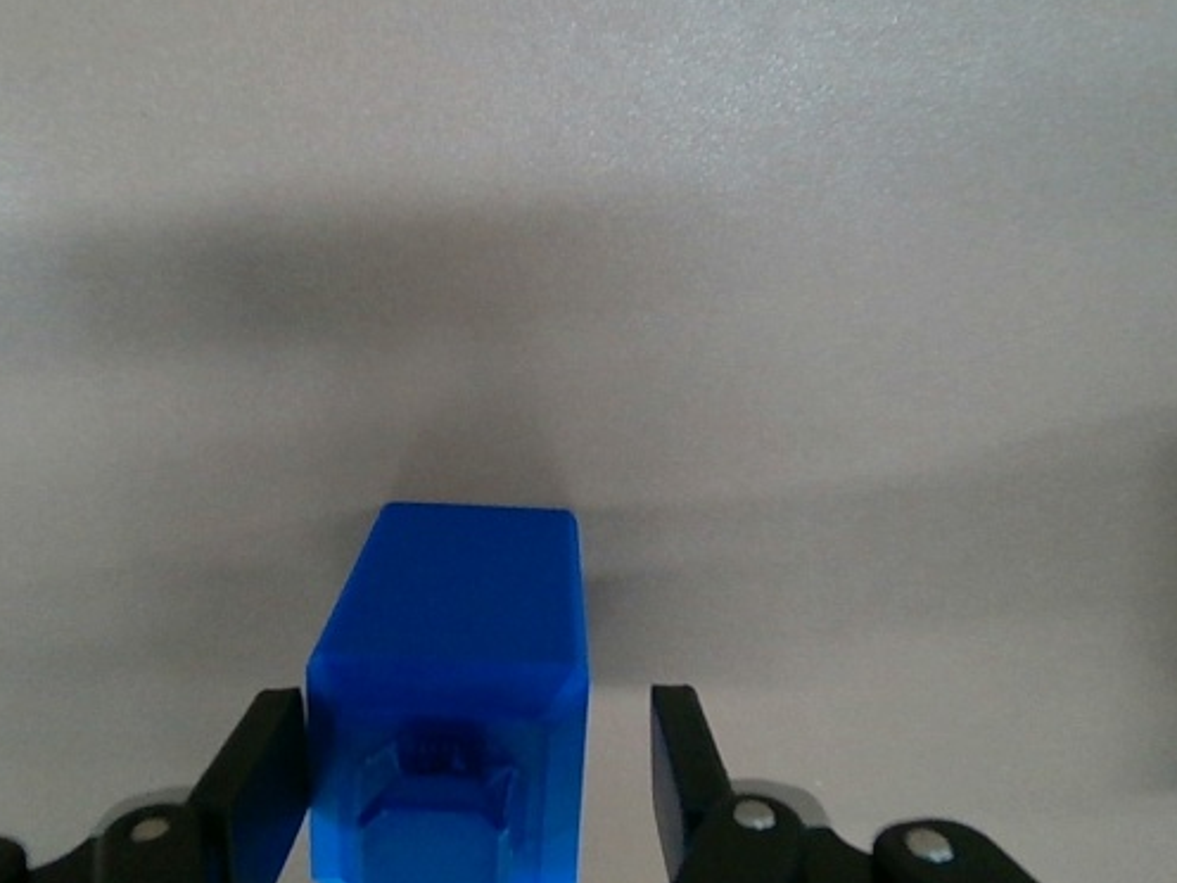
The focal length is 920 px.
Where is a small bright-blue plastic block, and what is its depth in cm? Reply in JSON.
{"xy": [449, 746], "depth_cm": 14.0}
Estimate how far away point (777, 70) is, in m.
0.19
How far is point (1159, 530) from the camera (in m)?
0.21
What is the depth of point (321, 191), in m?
0.19
